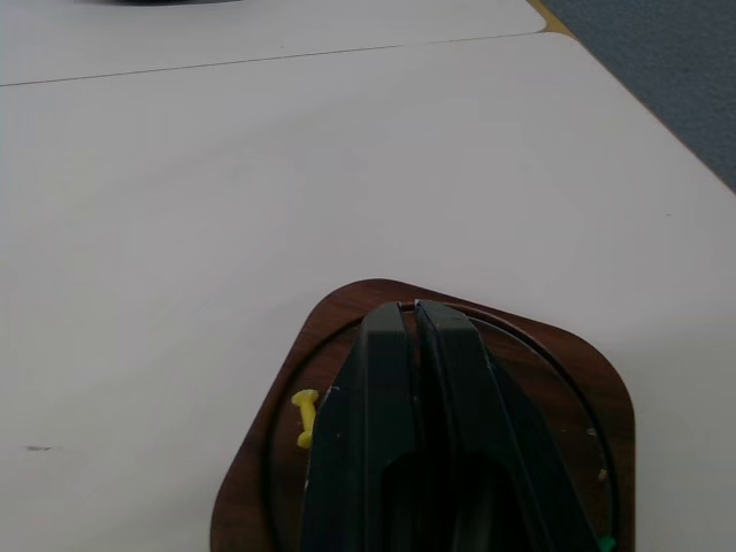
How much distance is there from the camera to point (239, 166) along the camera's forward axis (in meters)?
0.180

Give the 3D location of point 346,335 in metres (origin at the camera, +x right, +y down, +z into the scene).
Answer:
(-0.004, 0.015, 0.118)

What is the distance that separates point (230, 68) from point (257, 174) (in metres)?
0.088

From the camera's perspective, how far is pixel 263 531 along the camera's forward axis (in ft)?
0.313

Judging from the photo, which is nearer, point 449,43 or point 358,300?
point 358,300

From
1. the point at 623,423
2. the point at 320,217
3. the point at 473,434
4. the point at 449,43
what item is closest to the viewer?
the point at 473,434

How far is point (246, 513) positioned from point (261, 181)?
0.388ft

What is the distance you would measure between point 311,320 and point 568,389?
0.070 metres

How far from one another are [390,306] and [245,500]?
55 mm

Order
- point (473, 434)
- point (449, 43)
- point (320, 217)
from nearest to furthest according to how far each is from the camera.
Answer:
point (473, 434)
point (320, 217)
point (449, 43)

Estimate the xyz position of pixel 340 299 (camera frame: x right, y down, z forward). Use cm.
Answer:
(-0.6, 0.7, 13.1)

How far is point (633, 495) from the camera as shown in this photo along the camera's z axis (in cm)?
10.5

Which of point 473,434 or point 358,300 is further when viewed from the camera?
point 358,300

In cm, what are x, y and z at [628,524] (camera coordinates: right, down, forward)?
(6.1, 5.7, 10.2)

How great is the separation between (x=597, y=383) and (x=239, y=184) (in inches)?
5.43

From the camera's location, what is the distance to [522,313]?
0.144 meters

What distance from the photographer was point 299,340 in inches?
4.89

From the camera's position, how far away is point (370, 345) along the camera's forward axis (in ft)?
0.239

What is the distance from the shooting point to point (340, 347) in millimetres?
116

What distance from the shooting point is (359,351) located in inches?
2.92

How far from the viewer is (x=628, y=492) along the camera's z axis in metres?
0.105
